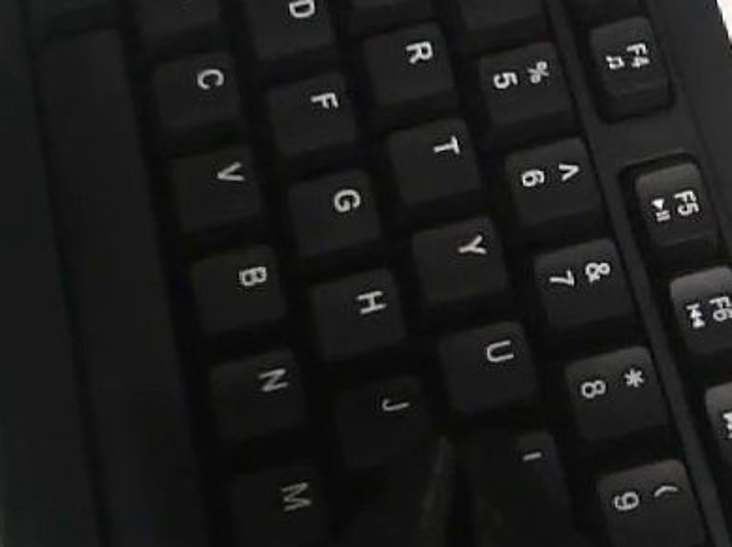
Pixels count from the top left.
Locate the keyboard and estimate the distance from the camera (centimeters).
(318, 158), 17 cm

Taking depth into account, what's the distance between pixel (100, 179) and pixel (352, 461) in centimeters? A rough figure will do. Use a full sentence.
The direct distance between pixel (100, 179) and pixel (352, 461) works out to 7 cm.

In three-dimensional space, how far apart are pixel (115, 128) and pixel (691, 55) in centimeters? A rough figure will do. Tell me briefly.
Straight-line distance, pixel (115, 128) to pixel (691, 55): 10 cm.

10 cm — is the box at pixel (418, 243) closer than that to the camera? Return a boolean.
I'd need a view that shows the box, and this one doesn't.

